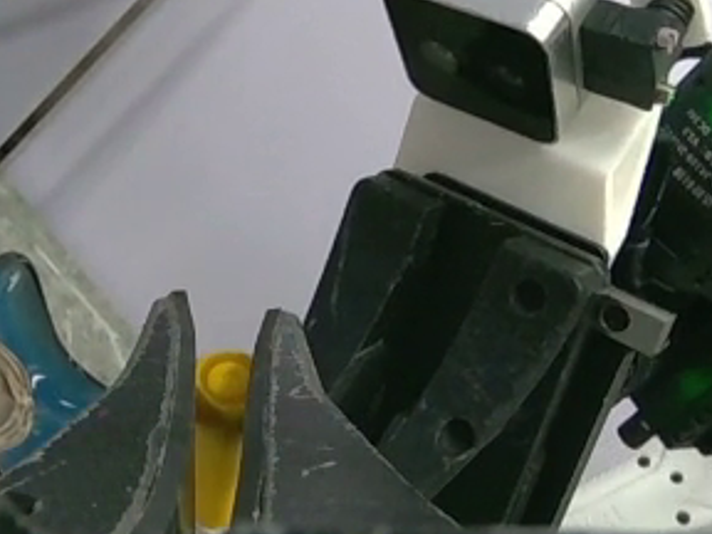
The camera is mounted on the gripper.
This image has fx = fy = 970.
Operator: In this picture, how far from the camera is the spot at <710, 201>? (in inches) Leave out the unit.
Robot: 10.6
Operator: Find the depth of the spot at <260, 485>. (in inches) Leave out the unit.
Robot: 3.3
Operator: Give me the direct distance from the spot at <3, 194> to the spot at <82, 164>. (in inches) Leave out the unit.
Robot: 3.5
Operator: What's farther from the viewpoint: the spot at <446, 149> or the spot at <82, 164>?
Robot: spot at <82, 164>
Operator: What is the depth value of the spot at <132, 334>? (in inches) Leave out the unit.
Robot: 32.1
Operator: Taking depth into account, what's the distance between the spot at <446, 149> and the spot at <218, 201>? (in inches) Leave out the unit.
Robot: 24.4
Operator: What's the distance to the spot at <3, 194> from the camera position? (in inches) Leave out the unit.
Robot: 31.0
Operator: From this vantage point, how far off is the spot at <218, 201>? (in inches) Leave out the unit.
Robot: 33.0
